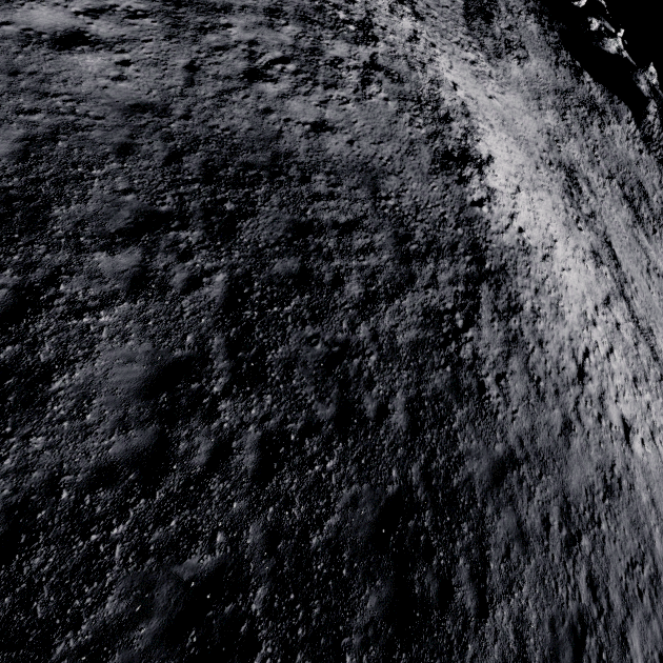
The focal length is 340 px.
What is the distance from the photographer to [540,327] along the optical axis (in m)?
14.7

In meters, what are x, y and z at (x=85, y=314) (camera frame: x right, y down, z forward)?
(-5.18, -0.37, 7.06)

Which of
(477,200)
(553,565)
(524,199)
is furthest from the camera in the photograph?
(524,199)

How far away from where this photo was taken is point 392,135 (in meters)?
15.8

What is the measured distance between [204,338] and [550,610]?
10.9 m

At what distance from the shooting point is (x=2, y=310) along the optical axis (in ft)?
21.3

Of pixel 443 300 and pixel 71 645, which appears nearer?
pixel 71 645

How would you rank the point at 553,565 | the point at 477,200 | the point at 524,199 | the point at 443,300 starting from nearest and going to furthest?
the point at 553,565 → the point at 443,300 → the point at 477,200 → the point at 524,199

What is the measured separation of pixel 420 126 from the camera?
17.7 meters

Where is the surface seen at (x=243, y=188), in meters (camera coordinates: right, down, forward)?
(-2.69, -4.36, 10.31)

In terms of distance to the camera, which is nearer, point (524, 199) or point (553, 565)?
point (553, 565)

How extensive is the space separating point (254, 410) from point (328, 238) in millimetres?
6115

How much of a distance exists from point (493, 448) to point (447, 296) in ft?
17.7

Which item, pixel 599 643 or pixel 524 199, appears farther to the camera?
pixel 524 199

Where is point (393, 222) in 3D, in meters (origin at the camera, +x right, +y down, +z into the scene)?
(2.33, -4.13, 12.81)

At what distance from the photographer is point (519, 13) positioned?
51955mm

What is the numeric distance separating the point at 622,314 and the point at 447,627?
81.6 feet

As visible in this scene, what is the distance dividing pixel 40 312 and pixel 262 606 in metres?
7.11

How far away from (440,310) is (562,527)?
737 centimetres

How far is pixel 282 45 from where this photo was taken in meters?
14.4

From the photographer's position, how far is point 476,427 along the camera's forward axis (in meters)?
10.1

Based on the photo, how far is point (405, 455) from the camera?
28.4 feet

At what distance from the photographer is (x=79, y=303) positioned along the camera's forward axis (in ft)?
23.3
